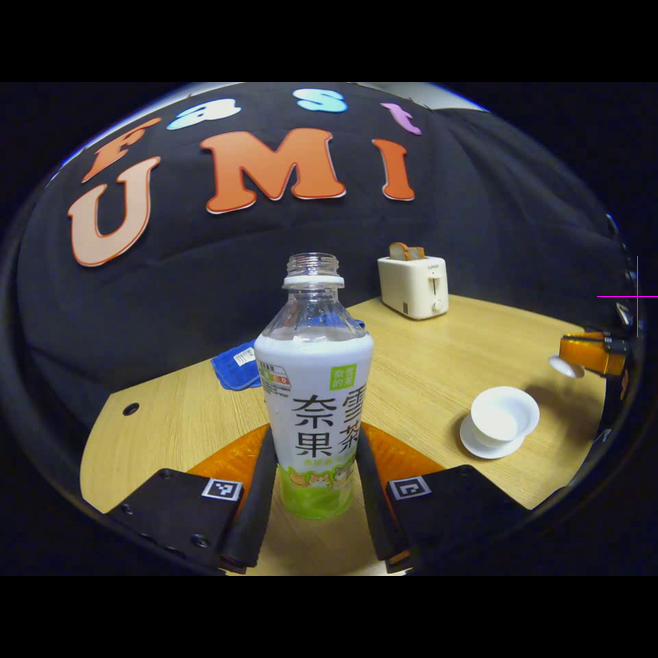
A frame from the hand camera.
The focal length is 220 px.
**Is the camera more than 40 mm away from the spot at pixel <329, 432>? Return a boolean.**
True

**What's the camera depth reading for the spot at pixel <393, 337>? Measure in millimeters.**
Approx. 496 mm.

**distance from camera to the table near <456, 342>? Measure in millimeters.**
Approx. 421 mm.

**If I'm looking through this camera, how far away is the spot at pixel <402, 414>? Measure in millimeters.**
Approx. 272 mm.

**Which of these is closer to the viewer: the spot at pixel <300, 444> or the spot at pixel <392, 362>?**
The spot at pixel <300, 444>.

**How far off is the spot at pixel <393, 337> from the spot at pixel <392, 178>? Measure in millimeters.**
Approx. 617 mm.

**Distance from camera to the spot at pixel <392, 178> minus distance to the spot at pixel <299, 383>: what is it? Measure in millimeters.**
Approx. 480 mm.

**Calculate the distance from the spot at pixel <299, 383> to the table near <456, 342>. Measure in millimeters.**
Approx. 445 mm.

